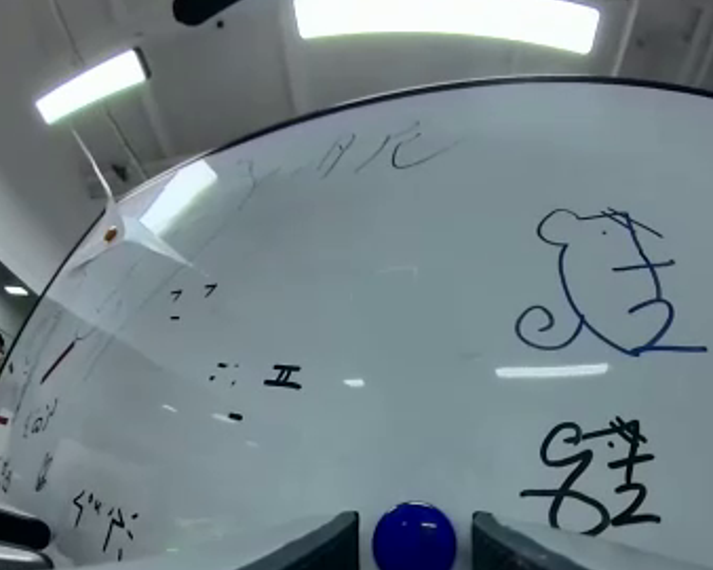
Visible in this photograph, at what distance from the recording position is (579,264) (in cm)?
14.0

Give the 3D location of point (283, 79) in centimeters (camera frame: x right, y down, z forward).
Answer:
(-54.3, -145.5, 217.7)

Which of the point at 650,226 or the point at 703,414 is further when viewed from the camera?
the point at 650,226

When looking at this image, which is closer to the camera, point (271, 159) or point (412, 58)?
point (271, 159)

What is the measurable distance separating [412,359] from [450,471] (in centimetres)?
5.3

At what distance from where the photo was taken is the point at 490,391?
4.55 inches

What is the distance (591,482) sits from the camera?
0.253 ft

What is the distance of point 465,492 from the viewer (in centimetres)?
9.3

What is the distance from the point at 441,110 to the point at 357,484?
1.163ft

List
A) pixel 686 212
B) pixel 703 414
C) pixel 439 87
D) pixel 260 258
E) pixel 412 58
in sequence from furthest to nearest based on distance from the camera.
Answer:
pixel 412 58
pixel 439 87
pixel 260 258
pixel 686 212
pixel 703 414

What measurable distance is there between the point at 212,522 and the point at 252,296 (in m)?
0.14

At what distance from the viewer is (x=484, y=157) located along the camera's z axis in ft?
0.77

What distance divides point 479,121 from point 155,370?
0.34m

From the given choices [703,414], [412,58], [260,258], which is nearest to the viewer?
[703,414]

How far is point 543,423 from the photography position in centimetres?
9.8

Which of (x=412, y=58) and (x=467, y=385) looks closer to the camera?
(x=467, y=385)

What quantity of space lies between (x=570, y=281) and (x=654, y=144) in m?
0.18

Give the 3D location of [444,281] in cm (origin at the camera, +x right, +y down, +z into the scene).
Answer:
(4.5, -0.3, 16.4)

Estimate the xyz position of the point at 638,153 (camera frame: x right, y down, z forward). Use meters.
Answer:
(0.206, -0.114, 0.186)

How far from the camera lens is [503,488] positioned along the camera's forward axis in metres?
0.09

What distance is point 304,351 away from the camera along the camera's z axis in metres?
0.17

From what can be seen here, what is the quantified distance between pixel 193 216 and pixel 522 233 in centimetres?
35.5

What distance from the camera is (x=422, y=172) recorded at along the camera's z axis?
0.809ft
